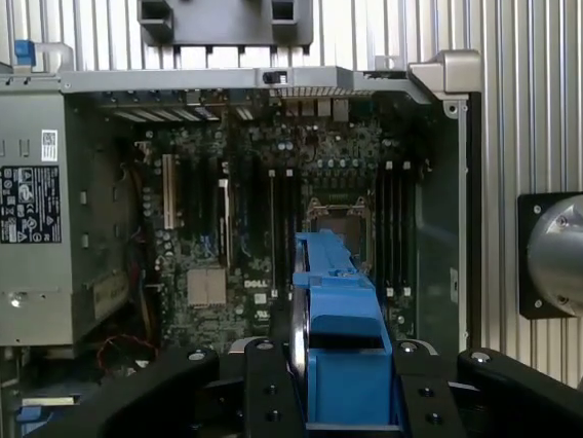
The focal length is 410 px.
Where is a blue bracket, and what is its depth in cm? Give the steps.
Pixel: (349, 375)
Opposite edges: (309, 332), (384, 324)
Span in the image = √((384 - 309)² + (332 - 324)²) = 75 px
Actual span ≈ 2.1 cm
Distance from the camera = focal length · actual span / span in the image = 410 · 2.1 / 75 = 11.5 cm
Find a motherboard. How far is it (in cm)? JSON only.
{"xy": [235, 181], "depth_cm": 44.1}
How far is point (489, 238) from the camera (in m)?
0.521
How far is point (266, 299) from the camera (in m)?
0.498
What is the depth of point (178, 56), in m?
0.497
